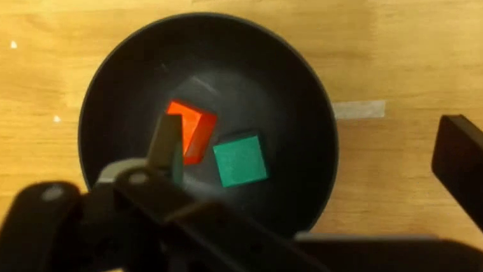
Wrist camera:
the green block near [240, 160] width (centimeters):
3.4
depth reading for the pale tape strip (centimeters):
34.5
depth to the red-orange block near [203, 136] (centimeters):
34.9
